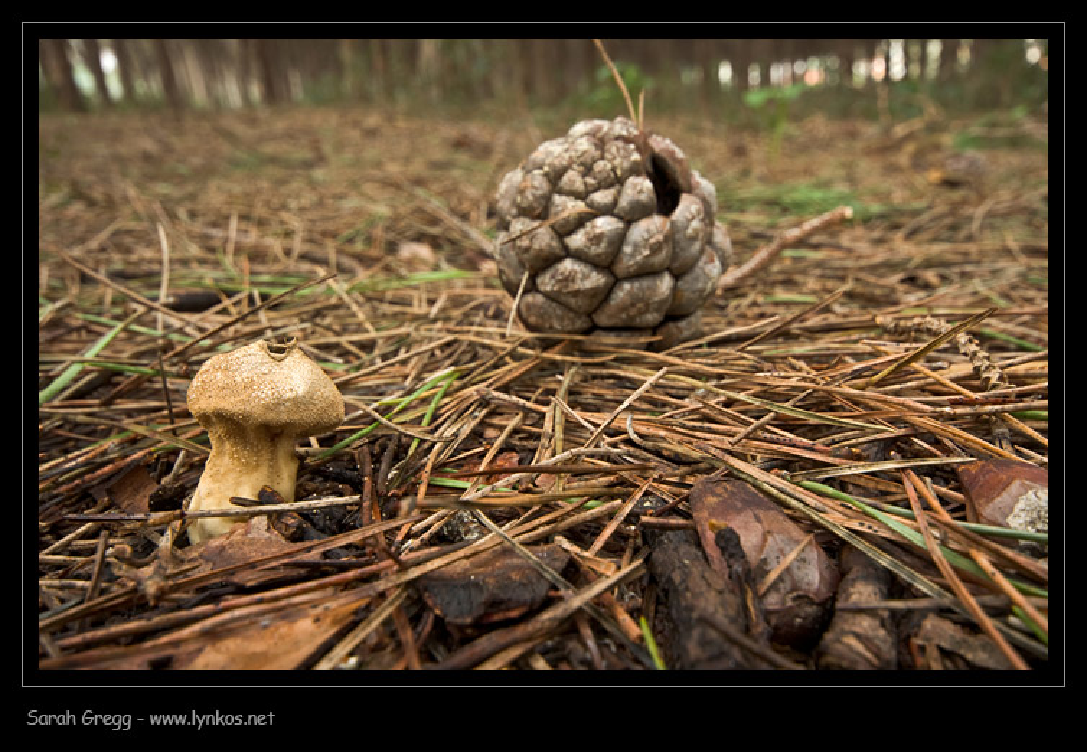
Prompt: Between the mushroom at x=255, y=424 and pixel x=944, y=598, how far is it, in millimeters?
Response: 141 millimeters.

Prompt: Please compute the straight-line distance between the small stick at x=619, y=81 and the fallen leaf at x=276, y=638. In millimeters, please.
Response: 171 millimeters.

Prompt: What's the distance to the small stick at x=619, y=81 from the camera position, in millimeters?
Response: 204 millimeters.

